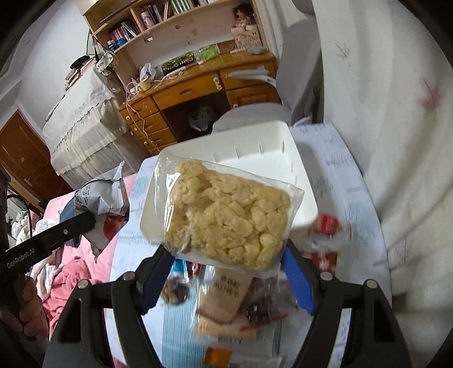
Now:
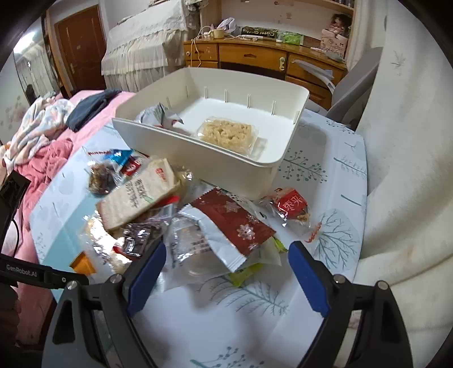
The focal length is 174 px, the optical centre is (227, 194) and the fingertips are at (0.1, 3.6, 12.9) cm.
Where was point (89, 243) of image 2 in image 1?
[210, 339]
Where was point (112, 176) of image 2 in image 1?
[182, 283]
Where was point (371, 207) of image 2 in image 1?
[370, 185]
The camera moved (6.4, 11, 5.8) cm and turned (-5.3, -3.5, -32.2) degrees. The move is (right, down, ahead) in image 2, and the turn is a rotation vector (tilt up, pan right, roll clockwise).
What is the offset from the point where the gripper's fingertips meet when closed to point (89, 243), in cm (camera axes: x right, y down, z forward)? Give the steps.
Match in image 1: (210, 339)
Lens distortion: too large to triangulate
Depth ~ 18.2 cm
Right of the camera ~ -19.5 cm
Down from the camera ~ 6.8 cm
From the fingertips = (right, down, depth) - fingertips = (-19.5, 6.8, 18.2) - (0.1, 3.6, 12.9) = (-19.6, 3.2, 5.3) cm
Between the fingers? no
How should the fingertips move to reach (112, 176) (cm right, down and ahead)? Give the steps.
Match in image 1: (182, 283)
Lens distortion: too large to triangulate
Depth ~ 25.9 cm
Right of the camera ~ -20.5 cm
Down from the camera ~ -3.3 cm
From the fingertips = (right, down, depth) - fingertips = (-20.5, -3.3, 25.9) - (0.1, 3.6, 12.9) = (-20.6, -6.9, 13.0) cm
Between the fingers? no
